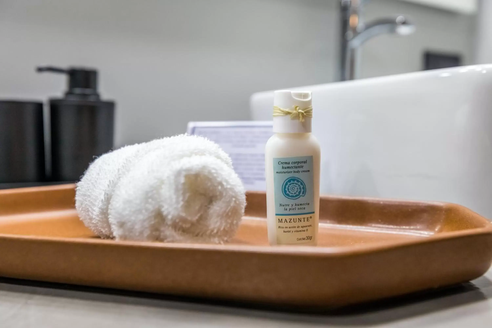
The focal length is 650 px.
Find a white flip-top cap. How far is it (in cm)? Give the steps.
Position in the image: (291, 105)
Edge pixels: (291, 133), (292, 91)
Size in the image = sqrt((292 - 291)^2 + (133 - 91)^2) = 42 px
True size: about 2.6 cm
Distance = focal length * true size / size in the image = 650 * 2.6 / 42 = 40.2 cm
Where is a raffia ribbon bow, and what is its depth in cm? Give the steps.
Position in the image: (293, 112)
Edge pixels: (273, 111), (312, 113)
Size in the image = sqrt((312 - 273)^2 + (113 - 111)^2) = 39 px
True size: about 2.3 cm
Distance = focal length * true size / size in the image = 650 * 2.3 / 39 = 38.3 cm
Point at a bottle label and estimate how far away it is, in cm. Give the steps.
Position in the image: (293, 199)
Edge pixels: (292, 158), (294, 243)
Size in the image = sqrt((294 - 292)^2 + (243 - 158)^2) = 85 px
True size: about 5.2 cm
Distance = focal length * true size / size in the image = 650 * 5.2 / 85 = 39.8 cm
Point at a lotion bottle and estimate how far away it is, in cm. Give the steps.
Position in the image: (292, 171)
Edge pixels: (292, 91), (292, 243)
Size in the image = 243 - 91 = 152 px
True size: about 9.3 cm
Distance = focal length * true size / size in the image = 650 * 9.3 / 152 = 39.8 cm
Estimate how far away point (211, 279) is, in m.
0.330
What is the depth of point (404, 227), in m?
0.447
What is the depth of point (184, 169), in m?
0.361
